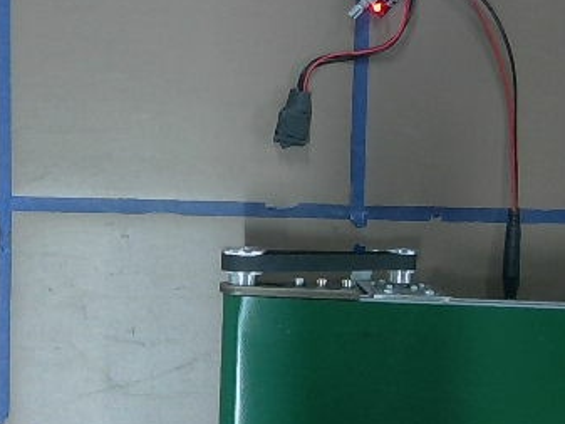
The range from the camera to point x=446, y=200 is 0.533 m.
In camera coordinates, point x=238, y=250 has a depth of 0.461 m.
The estimated depth of point x=84, y=56 from the camera is 0.515 m.
The distance from the camera to point x=156, y=391 is 0.531 m.
